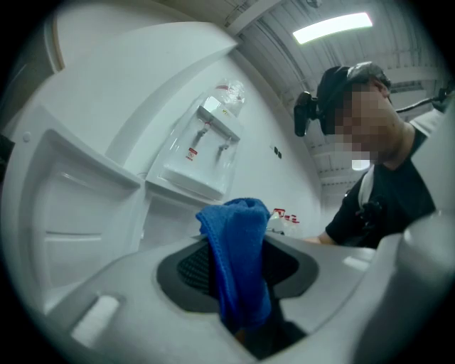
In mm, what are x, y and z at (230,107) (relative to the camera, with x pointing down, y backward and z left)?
(-437, -566, 8)

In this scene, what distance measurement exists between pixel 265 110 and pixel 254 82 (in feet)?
1.931

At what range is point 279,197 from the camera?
1409mm

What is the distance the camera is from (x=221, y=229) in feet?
0.276

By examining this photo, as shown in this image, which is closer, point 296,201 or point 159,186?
point 159,186

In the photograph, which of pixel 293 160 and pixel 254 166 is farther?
pixel 293 160

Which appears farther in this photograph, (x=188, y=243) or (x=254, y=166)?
(x=254, y=166)

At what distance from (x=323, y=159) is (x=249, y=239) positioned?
4.625m

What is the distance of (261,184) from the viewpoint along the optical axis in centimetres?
114.2

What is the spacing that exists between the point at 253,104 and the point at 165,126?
1223 mm

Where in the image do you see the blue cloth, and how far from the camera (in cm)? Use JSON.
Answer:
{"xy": [238, 263], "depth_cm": 7.5}

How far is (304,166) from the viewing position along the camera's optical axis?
97.57 inches

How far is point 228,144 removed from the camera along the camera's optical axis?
436mm

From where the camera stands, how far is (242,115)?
1052 millimetres

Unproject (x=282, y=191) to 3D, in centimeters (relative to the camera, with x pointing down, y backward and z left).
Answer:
(15.6, -148.3, -75.1)

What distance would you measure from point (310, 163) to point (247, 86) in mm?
3077

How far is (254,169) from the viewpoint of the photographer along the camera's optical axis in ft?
3.572

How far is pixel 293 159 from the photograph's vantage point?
76.95 inches
